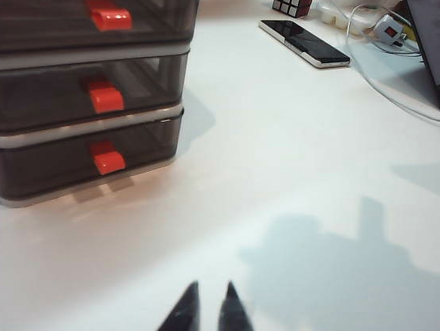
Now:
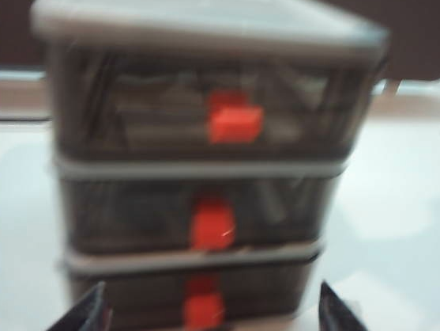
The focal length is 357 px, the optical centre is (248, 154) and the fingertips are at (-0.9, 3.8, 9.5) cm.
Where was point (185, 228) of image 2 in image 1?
[81, 103]
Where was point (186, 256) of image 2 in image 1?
[89, 123]
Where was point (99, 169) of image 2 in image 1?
[9, 62]
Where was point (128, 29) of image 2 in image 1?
out of view
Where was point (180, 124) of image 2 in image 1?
[65, 22]
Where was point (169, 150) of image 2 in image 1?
[60, 42]
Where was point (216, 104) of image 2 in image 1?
[90, 5]
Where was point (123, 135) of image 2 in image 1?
[22, 34]
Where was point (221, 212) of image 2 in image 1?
[108, 86]
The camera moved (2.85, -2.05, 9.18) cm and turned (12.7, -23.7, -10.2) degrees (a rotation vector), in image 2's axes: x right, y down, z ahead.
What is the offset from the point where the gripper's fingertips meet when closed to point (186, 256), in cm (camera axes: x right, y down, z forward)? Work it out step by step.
In image 1: (89, 123)
Lens distortion: small
With the camera's turn undone = (89, 123) rotated by (-12.7, 23.7, 10.2) degrees = (246, 190)
Parallax in y = 190 - 256 = -66 px
Pixels from centre = 190 - 154 = 36 px
Depth = (focal length · move down - pixels from centre · move ahead) / parallax = (357 · (-2.05) - 36 · 9.18) / (-66) = (-731.85 - 330.48) / (-66) = -1062.33 / (-66) = 16.1 cm
Right of the camera = (x - centre x) · depth / focal length = (186 - 248) · 16.1 / 357 = -2.8 cm
Down from the camera = (y - centre y) · depth / focal length = (256 - 154) · 16.1 / 357 = 4.6 cm
From the fingertips = (right, down, depth) - fingertips = (-2.8, 4.6, 16.1) - (-0.9, 3.8, 9.5) = (-1.9, 0.8, 6.6) cm
Between the fingers? no
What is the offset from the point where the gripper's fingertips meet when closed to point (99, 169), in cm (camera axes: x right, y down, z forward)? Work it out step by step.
In image 1: (9, 62)
Lens distortion: small
With the camera's turn undone = (9, 62) rotated by (-12.7, 23.7, 10.2) degrees = (198, 130)
Parallax in x = 198 - 99 = 99 px
Pixels from centre = 198 - 248 = -50 px
Depth = (focal length · move right - pixels from centre · move ahead) / parallax = (357 · 2.85 - (-50) · 9.18) / 99 = (1017.45 - (-459)) / 99 = 1476.45 / 99 = 14.9 cm
Right of the camera = (x - centre x) · depth / focal length = (99 - 248) · 14.9 / 357 = -6.2 cm
Down from the camera = (y - centre y) · depth / focal length = (169 - 154) · 14.9 / 357 = 0.6 cm
From the fingertips = (right, down, depth) - fingertips = (-6.2, 0.6, 14.9) - (-0.9, 3.8, 9.5) = (-5.3, -3.2, 5.4) cm
Between the fingers? no
